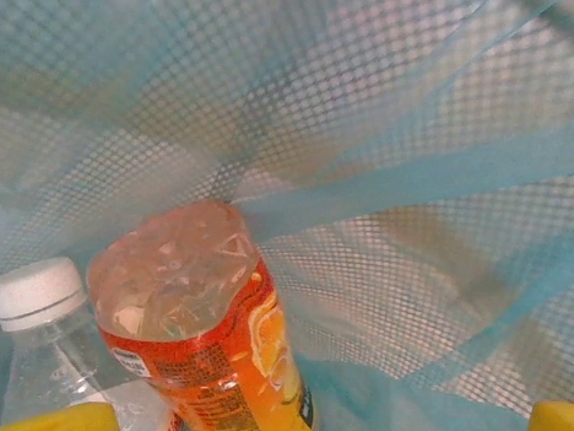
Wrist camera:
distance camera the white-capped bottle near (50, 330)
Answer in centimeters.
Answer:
Measured from the camera, the white-capped bottle near (50, 330) is 19.0 centimeters away.
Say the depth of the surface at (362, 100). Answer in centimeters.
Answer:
From the lens, the surface at (362, 100) is about 12.1 centimeters away.
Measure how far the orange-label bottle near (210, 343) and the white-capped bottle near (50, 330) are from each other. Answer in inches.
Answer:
Straight-line distance, the orange-label bottle near (210, 343) to the white-capped bottle near (50, 330): 3.1 inches.
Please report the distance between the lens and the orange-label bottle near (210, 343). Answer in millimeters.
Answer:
Seen from the camera, the orange-label bottle near (210, 343) lies at a depth of 149 millimeters.
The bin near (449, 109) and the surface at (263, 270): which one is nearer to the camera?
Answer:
The nearer to the camera, of the bin near (449, 109) and the surface at (263, 270), is the bin near (449, 109).
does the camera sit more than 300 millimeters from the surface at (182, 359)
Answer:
No
